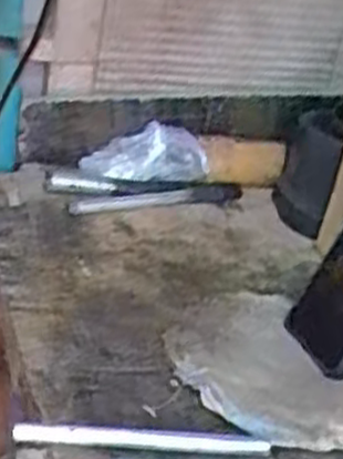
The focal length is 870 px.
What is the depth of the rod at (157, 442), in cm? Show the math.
Opposite edges: (11, 432), (271, 447)
True span ~ 16.4 cm
Apparent span = sqrt((271 - 11)**2 + (447 - 432)**2) = 260 px
Depth = focal length * true span / apparent span = 870 * 16.4 / 260 = 54.9 cm
